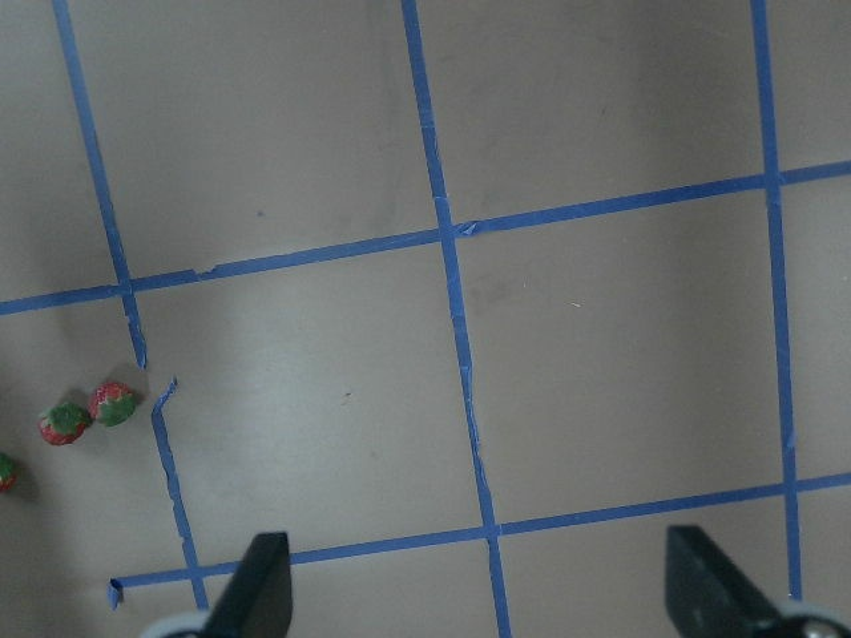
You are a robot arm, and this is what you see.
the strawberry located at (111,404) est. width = 30 mm
